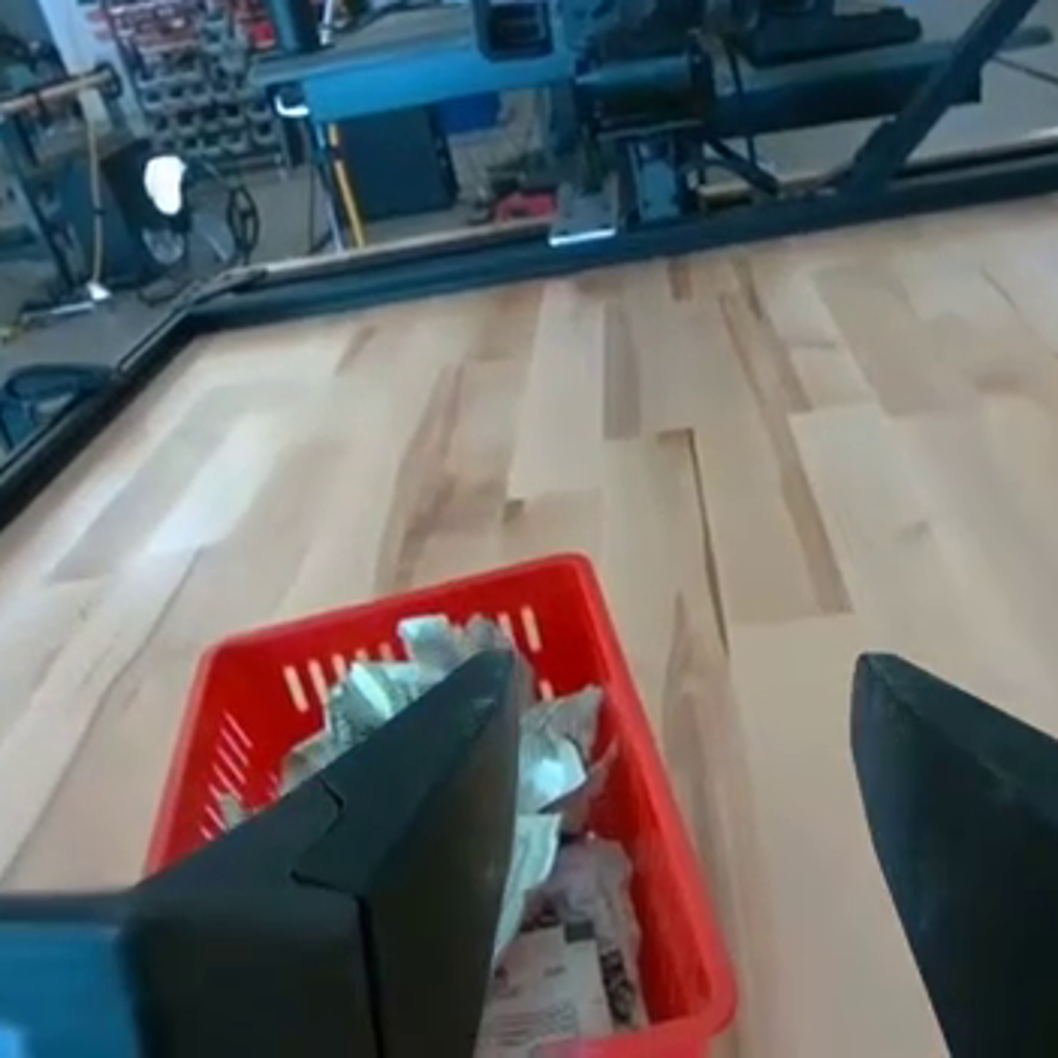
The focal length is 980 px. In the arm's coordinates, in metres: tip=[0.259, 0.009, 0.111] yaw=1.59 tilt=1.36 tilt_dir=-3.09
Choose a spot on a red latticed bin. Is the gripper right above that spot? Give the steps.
Red latticed bin: pixel (266, 676)
Where the gripper would land: (738, 1009)
Offset right in the picture ≈ -0.111 m
Offset up in the picture ≈ 0.112 m
Picture right, in the arm's axes = (cos(yaw), sin(yaw)) = (cos(1.59), sin(1.59)) = (-0.019, 1.000)
Picture up, in the arm's axes = (-sin(yaw), cos(yaw)) = (-1.000, -0.019)
Move = offset right × picture right + offset up × picture up = -0.111 × (-0.019, 1.000) + 0.112 × (-1.000, -0.019) = (-0.110, -0.113) m
New position = tip + move = (0.259, 0.009) + (-0.110, -0.113) = (0.149, -0.104) m
Length of the move = √((-0.110)² + (-0.113)²) = 0.158 m
Lined up (within 0.02 m)? 0.158 ≥ 0.02, so no
